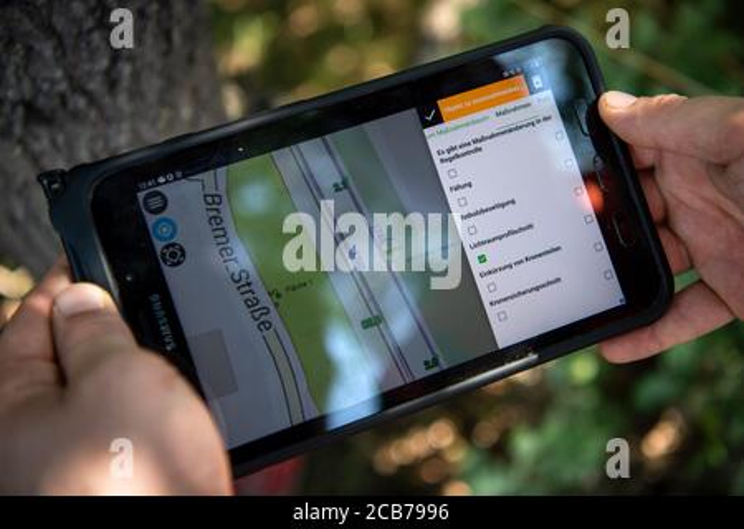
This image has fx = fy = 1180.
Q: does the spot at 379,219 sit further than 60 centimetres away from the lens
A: no
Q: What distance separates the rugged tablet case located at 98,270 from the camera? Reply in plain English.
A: From where the picture was taken, the rugged tablet case located at 98,270 is about 41.8 centimetres away.
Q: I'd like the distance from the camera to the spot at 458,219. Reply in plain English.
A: Along the camera's viewing axis, the spot at 458,219 is 45.8 centimetres out.
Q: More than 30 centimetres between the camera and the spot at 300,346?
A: yes
